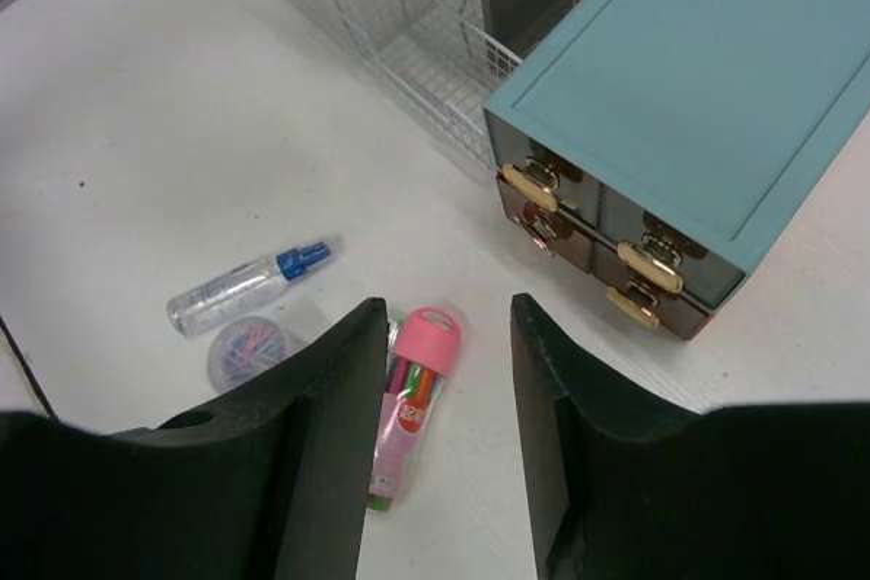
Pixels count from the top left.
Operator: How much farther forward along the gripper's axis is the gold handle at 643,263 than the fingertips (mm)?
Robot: 102 millimeters in the pointing direction.
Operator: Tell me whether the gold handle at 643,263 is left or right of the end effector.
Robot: Right, judging by the image.
